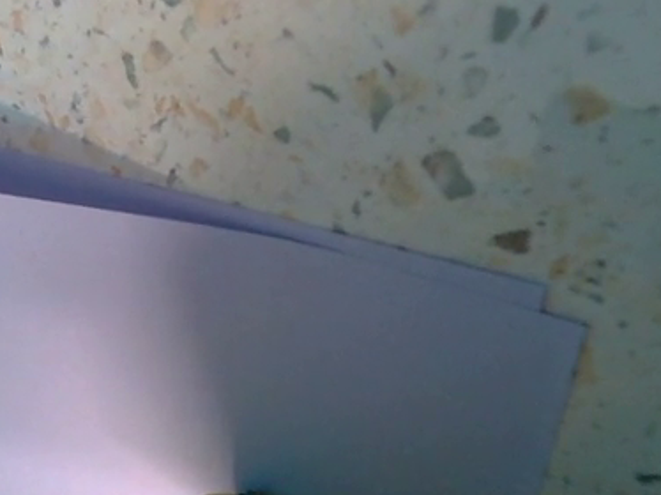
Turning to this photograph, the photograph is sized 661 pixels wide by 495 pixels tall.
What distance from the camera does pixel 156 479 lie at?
9.6 cm

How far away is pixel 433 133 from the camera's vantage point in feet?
0.20

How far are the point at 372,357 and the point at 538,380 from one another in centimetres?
1.6

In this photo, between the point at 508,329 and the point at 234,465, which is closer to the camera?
the point at 508,329

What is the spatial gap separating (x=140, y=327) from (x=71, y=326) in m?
0.01

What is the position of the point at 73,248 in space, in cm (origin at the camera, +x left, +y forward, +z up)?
(3.2, 8.4, 0.0)

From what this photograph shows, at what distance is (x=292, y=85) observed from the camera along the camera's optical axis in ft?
0.21

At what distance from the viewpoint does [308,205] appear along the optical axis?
69mm

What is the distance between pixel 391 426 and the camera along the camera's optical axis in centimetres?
7.3

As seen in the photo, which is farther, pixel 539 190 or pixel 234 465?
pixel 234 465

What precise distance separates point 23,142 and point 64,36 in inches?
0.69

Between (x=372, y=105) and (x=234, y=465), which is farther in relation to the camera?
(x=234, y=465)

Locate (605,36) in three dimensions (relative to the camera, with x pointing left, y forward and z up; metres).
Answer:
(-0.019, 0.051, 0.015)

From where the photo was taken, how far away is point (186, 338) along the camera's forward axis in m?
0.08

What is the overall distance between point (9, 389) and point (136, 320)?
3.7 cm

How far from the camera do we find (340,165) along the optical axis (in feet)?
0.21

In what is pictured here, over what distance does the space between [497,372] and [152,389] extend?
0.04 meters

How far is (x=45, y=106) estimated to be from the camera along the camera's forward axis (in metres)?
0.08

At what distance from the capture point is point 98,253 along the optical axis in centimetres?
8.2

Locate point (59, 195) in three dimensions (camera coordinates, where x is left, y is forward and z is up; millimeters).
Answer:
(33, 82, 6)

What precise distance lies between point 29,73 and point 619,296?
6.8 cm
